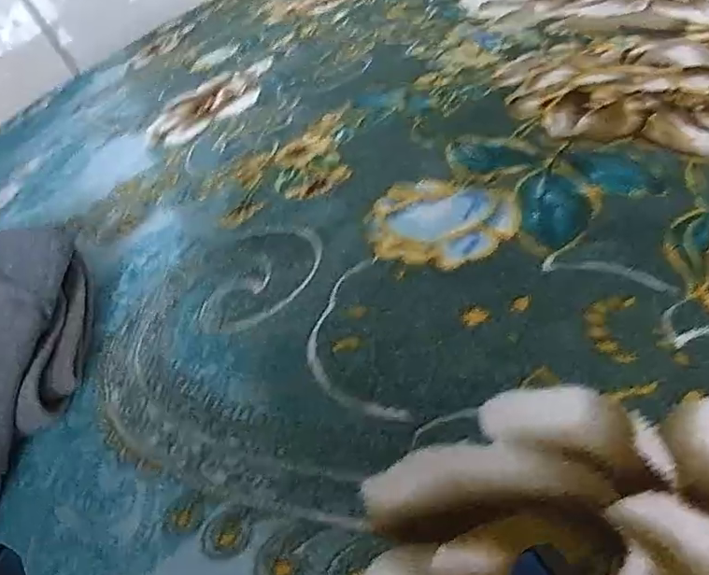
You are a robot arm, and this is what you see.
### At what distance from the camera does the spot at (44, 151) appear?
Around 75.9 centimetres.

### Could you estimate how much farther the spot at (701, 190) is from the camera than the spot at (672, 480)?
Around 8.1 centimetres.

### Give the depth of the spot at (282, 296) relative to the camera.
Around 28.2 centimetres.

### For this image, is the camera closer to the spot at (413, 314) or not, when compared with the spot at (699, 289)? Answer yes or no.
No.

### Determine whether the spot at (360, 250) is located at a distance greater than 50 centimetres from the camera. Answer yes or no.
No.

